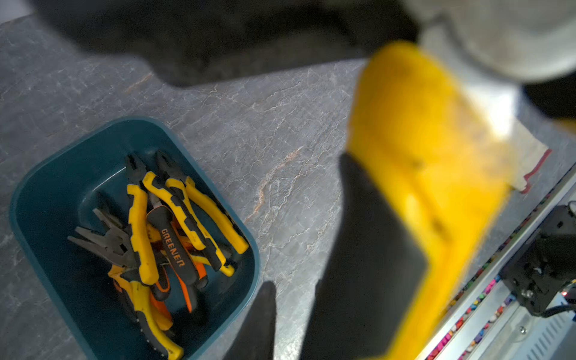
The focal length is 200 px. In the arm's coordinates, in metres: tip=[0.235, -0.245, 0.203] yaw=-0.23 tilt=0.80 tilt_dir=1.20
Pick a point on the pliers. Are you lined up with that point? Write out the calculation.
Pliers: at (111, 245)
Going straight down, the gripper lands at: (271, 263)
Offset right in the image ≈ -0.177 m
Offset up in the image ≈ 0.022 m
Image right, in the arm's axes = (cos(yaw), sin(yaw)) = (cos(-0.23), sin(-0.23)) = (0.974, -0.228)
Image up, in the arm's axes = (-sin(yaw), cos(yaw)) = (0.228, 0.974)
Move = offset right × image right + offset up × image up = -0.177 × (0.974, -0.228) + 0.022 × (0.228, 0.974) = (-0.167, 0.062) m
Target = tip + move = (0.235, -0.245) + (-0.167, 0.062) = (0.068, -0.183) m
Distance to move = √((-0.167)² + 0.062²) = 0.178 m
Lined up (within 0.02 m)? 0.178 ≥ 0.02, so no
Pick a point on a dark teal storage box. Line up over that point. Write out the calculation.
Dark teal storage box: at (55, 194)
Going straight down, the gripper lands at: (271, 263)
Offset right in the image ≈ -0.248 m
Offset up in the image ≈ 0.074 m
Image right, in the arm's axes = (cos(yaw), sin(yaw)) = (cos(-0.23), sin(-0.23)) = (0.974, -0.228)
Image up, in the arm's axes = (-sin(yaw), cos(yaw)) = (0.228, 0.974)
Move = offset right × image right + offset up × image up = -0.248 × (0.974, -0.228) + 0.074 × (0.228, 0.974) = (-0.225, 0.129) m
Target = tip + move = (0.235, -0.245) + (-0.225, 0.129) = (0.010, -0.116) m
Distance to move = √((-0.225)² + 0.129²) = 0.259 m
Lined up before the move (within 0.02 m)? 0.259 ≥ 0.02, so no
